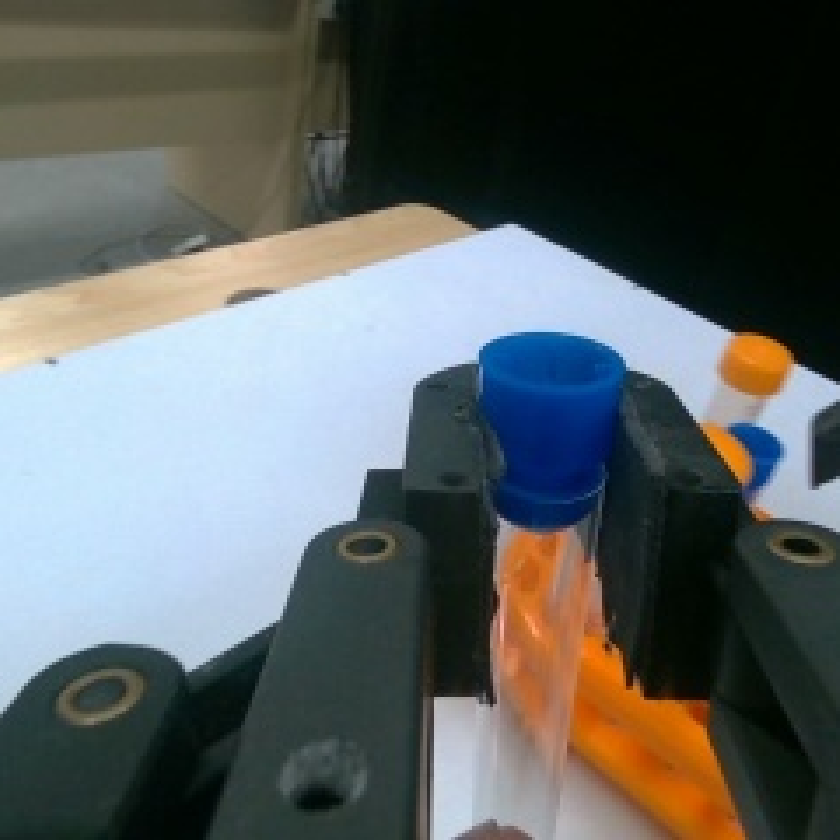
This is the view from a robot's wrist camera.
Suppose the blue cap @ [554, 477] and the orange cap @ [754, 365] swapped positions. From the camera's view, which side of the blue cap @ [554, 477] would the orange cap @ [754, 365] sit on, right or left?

Left.

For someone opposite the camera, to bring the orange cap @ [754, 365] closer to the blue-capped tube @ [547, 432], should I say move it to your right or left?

Right.

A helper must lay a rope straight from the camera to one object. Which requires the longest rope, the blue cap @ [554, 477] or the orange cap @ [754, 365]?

The orange cap.

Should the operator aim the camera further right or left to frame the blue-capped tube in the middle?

Right.

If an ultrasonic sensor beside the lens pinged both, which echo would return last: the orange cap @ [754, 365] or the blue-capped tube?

The orange cap.

